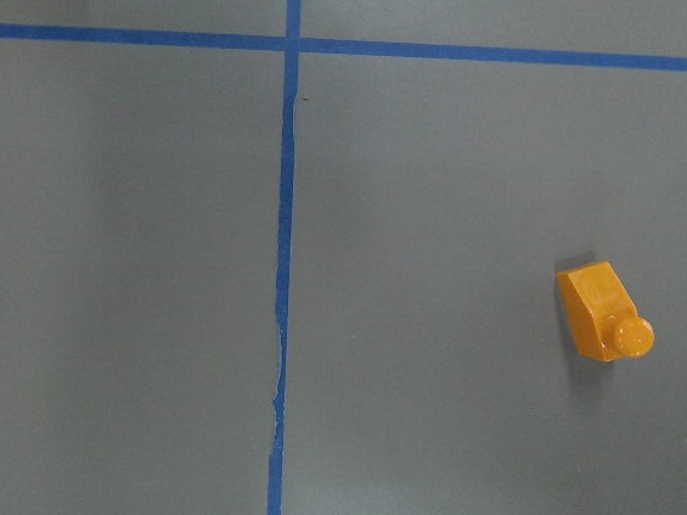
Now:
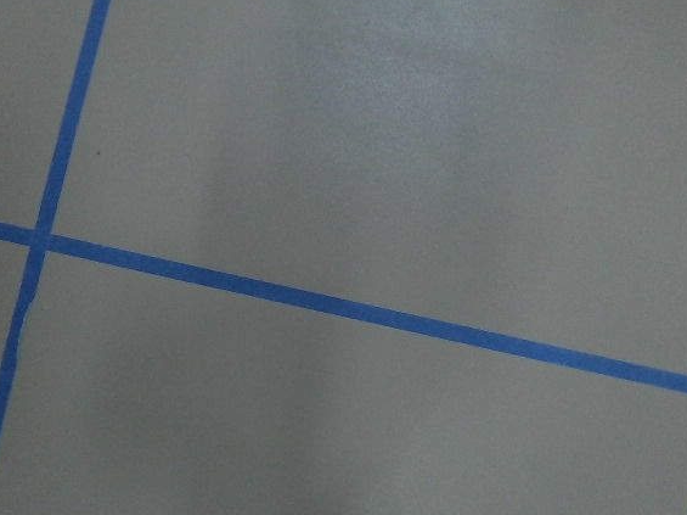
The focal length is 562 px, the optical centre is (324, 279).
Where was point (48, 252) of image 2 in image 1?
[300, 53]
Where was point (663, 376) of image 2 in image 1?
out of view
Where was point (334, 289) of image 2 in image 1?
[531, 43]
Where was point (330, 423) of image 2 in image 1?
[546, 147]
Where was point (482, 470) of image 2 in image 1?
[665, 162]
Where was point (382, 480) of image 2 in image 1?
[593, 183]
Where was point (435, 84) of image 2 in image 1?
out of view
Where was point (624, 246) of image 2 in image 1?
out of view
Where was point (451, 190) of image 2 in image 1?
out of view
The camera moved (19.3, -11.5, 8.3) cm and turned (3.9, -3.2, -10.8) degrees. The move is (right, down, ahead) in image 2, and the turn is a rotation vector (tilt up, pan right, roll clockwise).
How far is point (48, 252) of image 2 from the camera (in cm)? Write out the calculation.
In image 1: (300, 53)
Lens distortion: small
Without the rotation = (300, 53) rotated by (-3.9, 3.2, 10.8) degrees = (370, 98)
Parallax in x = 370 - 48 = 322 px
Pixels from centre = 370 - 324 = 46 px
Depth = (focal length · move right - pixels from centre · move ahead) / parallax = (562 · 19.3 - 46 · 8.3) / 322 = (10846.6 - 381.8) / 322 = 10464.8 / 322 = 32.5 cm
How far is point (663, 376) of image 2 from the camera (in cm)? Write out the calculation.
In image 1: out of view, so can't triangulate
Estimated depth ≈ 31.8 cm
